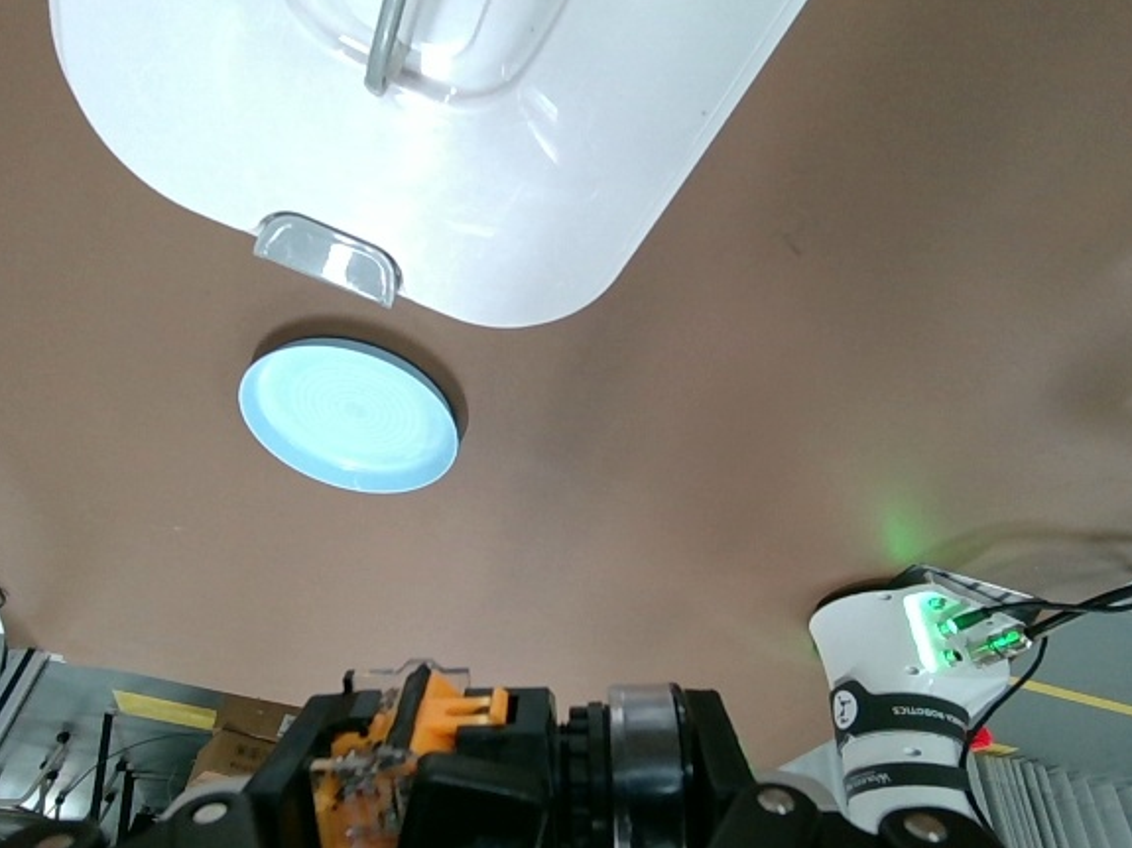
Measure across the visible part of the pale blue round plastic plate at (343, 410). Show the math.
Physical size ≈ 18.9 cm
Edge pixels: (243, 379), (455, 449)
Size in pixels = √((455 − 243)² + (449 − 379)²) = 223 px
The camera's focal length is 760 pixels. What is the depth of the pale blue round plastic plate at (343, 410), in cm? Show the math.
Distance = focal length × physical size / size in pixels = 760 × 18.9 / 223 = 64.4 cm
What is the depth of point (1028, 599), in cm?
77.4
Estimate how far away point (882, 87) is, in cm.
41.7
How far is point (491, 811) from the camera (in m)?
0.120
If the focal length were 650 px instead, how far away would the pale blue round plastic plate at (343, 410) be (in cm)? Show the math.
Distance = focal length × physical size / size in pixels = 650 × 18.9 / 223 = 55.1 cm
